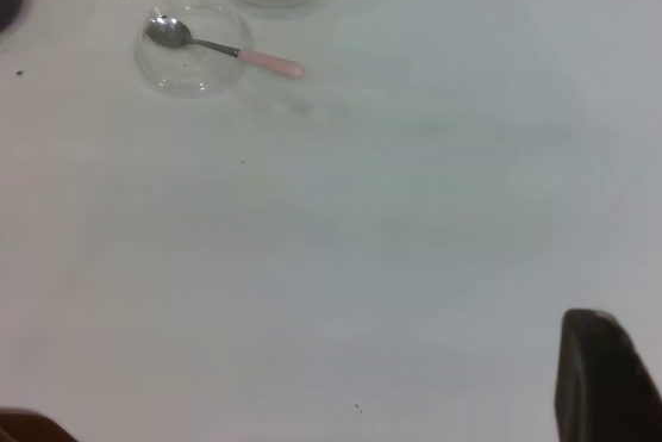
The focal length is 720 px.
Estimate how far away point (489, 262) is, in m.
0.49
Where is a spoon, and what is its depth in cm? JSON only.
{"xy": [164, 30], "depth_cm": 55.8}
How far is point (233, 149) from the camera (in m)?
0.52
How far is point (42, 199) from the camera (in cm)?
49.2
